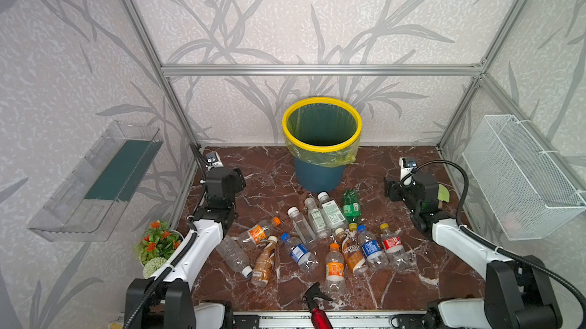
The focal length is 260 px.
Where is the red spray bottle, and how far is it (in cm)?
(322, 326), 72.9 cm
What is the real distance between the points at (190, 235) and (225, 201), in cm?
12.4
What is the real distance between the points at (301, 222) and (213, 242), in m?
0.446
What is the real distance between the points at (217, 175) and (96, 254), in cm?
41.4
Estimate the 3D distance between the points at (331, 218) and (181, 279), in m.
0.589
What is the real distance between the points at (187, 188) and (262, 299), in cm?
58.3
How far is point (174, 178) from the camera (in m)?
1.108
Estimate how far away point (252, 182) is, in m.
1.105
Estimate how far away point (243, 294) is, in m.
0.819
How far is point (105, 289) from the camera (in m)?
0.732
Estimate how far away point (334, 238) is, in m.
0.937
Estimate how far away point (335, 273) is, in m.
0.801
